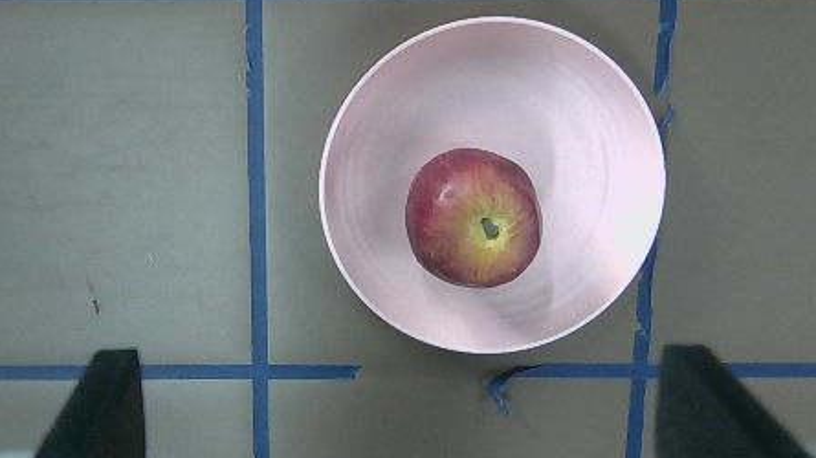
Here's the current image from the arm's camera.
**Question:** Answer false or true: the small deep pink bowl at pixel column 518, row 90 would be the longer one if set beside the apple.
**Answer:** True.

**Question:** Which of the apple or the small deep pink bowl at pixel column 518, row 90 would throw a shadow covering more area if both stood equally far from a single light?
**Answer:** The small deep pink bowl.

